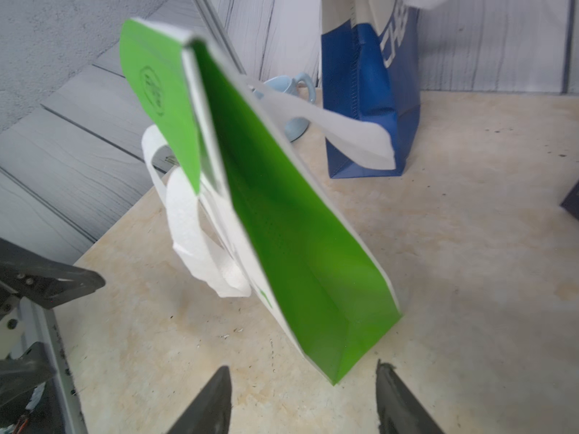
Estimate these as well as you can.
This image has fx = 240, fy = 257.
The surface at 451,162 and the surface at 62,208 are 76 cm apart.
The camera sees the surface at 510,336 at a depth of 20 cm.
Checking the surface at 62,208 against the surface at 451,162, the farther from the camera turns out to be the surface at 62,208.
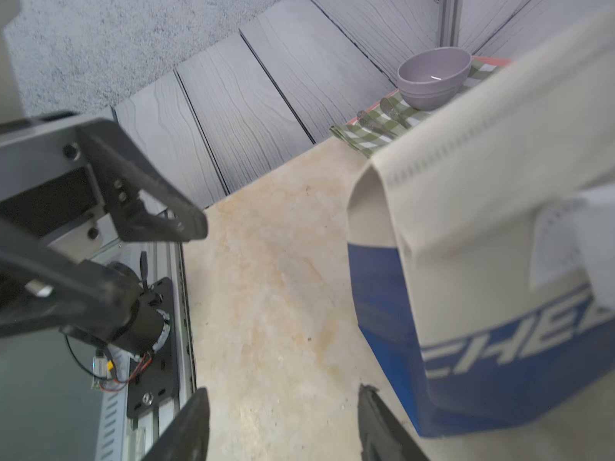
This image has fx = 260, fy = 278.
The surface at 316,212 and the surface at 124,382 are 35 cm apart.
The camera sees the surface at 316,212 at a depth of 42 cm.
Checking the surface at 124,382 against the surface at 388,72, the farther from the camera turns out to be the surface at 388,72.
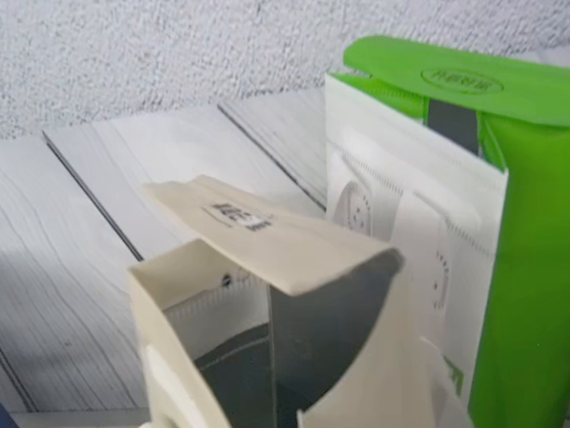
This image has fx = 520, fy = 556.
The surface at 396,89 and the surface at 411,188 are 4 cm apart.
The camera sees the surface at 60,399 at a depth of 49 cm.
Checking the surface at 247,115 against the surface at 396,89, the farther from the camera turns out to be the surface at 247,115.
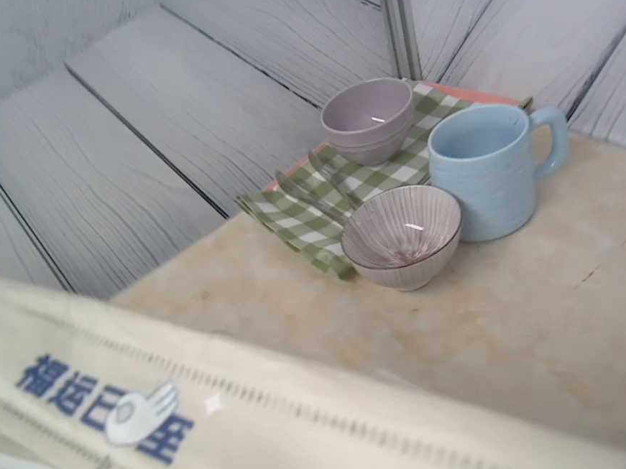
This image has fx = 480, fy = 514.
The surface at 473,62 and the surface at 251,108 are 29 cm apart.
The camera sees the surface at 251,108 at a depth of 69 cm.
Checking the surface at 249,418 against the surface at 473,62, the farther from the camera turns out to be the surface at 473,62.
